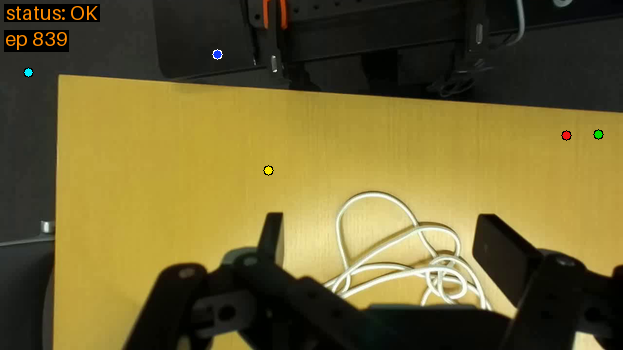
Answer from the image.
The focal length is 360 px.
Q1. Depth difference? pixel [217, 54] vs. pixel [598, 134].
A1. 9.8 centimetres

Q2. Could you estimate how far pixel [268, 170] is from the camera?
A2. 50.5 centimetres

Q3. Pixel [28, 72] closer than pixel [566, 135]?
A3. No

